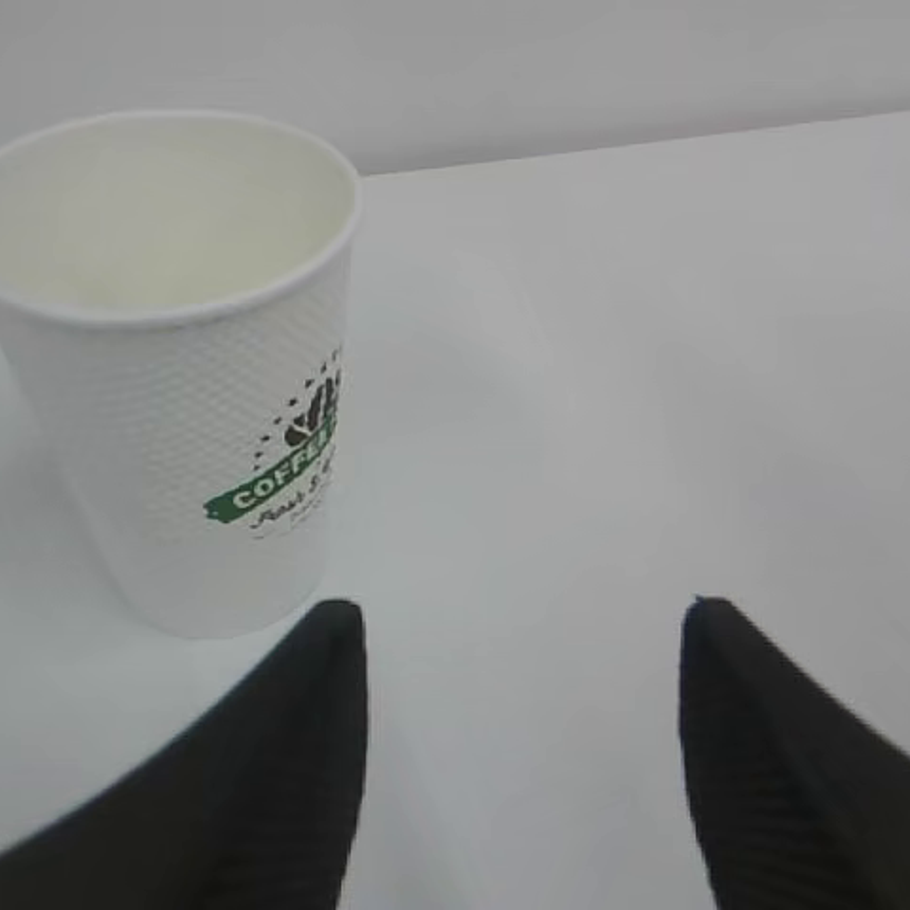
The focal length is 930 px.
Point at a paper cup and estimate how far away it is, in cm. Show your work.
Location: (154, 260)
Edges: (99, 118), (323, 542)
Size in the image = √((323 − 99)² + (542 − 118)²) = 480 px
Physical size ≈ 11.8 cm
Distance = focal length × physical size ÷ size in the image = 930 × 11.8 ÷ 480 = 22.9 cm
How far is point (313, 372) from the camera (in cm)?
20.5
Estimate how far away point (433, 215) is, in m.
0.433
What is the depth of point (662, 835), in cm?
21.7
